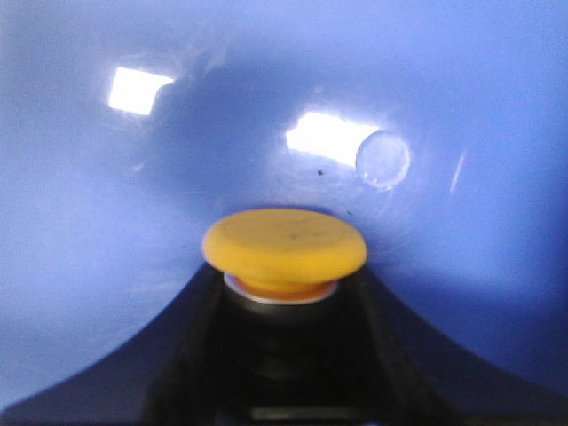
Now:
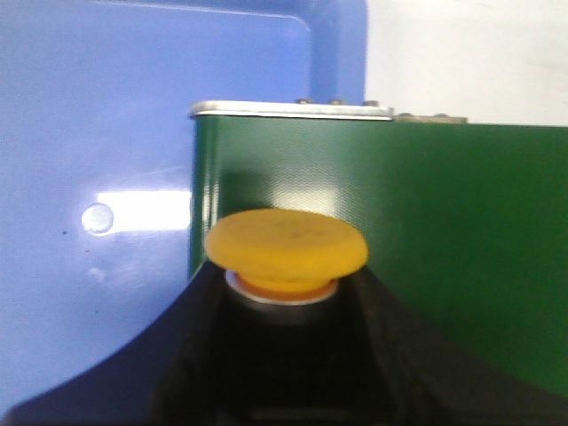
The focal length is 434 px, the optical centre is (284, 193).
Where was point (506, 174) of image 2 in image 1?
out of view
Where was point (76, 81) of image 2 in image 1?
out of view
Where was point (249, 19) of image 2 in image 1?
out of view
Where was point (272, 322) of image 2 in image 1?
moved
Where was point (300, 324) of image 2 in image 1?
moved
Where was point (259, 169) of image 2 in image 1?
out of view
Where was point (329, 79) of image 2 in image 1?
out of view
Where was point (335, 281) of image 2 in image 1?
moved
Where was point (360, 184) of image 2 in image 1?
out of view
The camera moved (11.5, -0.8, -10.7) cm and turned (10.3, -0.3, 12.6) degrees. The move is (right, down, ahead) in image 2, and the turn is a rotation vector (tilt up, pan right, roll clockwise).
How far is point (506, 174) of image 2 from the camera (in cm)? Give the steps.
Match in image 1: out of view, so can't triangulate
Estimated depth ≈ 18.1 cm
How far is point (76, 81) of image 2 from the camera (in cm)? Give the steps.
Match in image 1: out of view, so can't triangulate
Estimated depth ≈ 22.7 cm
